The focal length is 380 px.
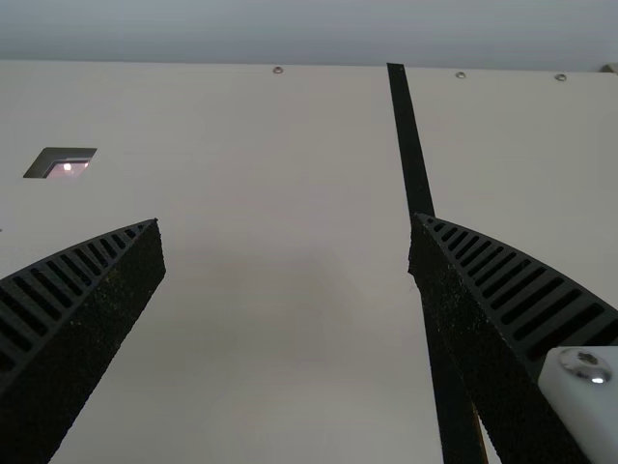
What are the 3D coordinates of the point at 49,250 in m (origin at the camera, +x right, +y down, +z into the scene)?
(-0.237, 0.018, 0.343)

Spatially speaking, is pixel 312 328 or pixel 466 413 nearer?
pixel 466 413

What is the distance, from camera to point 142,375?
0.269 m

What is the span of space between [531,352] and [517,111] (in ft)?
1.553

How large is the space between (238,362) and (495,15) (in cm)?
57.0

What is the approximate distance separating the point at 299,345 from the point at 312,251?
0.283 feet

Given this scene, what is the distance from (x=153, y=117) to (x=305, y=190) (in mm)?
233

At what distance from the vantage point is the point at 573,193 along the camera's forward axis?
1.227 feet

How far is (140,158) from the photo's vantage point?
422mm

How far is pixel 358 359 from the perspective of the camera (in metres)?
0.274

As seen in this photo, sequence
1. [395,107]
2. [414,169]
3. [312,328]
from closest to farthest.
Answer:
1. [312,328]
2. [414,169]
3. [395,107]

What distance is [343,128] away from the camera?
0.445m

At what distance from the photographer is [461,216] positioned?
14.03 inches

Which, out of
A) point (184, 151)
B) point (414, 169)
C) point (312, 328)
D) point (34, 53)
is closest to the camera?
point (312, 328)

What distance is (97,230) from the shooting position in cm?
35.7

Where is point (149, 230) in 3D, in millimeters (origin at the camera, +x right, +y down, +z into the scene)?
(-48, 0, 113)

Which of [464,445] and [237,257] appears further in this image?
[237,257]

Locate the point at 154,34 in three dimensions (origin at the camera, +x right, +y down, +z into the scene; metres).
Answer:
(-0.239, -0.305, 0.581)

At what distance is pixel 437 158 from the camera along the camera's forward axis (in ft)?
1.334

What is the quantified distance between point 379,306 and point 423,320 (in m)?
0.034

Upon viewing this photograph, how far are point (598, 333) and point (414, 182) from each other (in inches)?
12.92

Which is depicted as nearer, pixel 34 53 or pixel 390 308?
pixel 390 308

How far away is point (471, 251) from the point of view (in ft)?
0.316
